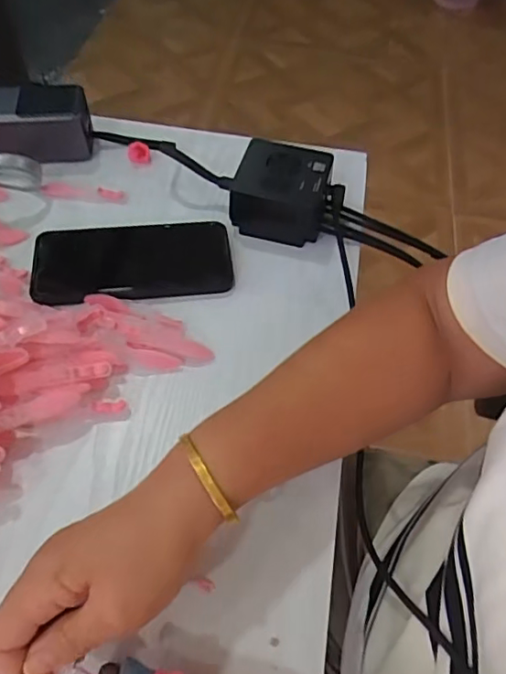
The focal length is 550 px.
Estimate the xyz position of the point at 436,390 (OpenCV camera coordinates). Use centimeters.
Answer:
(11.1, 3.2, 32.9)

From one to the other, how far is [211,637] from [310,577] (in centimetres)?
6.6

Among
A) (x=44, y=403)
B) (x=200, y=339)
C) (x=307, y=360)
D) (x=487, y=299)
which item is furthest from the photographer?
(x=200, y=339)

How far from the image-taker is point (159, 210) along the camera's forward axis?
499 mm

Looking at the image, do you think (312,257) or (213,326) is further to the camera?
(312,257)

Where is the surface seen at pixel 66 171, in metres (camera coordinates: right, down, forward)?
(-0.178, -0.158, 0.534)

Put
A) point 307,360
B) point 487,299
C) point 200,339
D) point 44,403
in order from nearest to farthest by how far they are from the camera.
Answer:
point 487,299, point 307,360, point 44,403, point 200,339

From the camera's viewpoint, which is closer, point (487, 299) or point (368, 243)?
point (487, 299)

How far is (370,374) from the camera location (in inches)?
12.60

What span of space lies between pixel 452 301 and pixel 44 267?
1.030 feet

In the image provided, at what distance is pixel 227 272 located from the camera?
1.508 feet

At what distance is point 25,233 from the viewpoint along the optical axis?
0.486 meters

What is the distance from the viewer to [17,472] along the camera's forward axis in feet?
1.191

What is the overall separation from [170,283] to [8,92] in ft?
0.770

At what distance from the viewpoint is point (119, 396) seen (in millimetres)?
396

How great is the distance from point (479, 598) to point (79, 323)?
31.3 centimetres

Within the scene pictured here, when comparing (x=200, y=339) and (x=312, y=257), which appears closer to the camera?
(x=200, y=339)

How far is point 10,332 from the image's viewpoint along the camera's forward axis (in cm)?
38.3

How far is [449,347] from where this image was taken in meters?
0.325

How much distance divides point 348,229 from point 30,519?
0.344m

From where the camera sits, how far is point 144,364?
40.7 cm

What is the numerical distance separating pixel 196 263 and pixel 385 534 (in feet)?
0.924

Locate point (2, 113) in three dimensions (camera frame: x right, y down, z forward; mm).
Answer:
(-221, -197, 498)
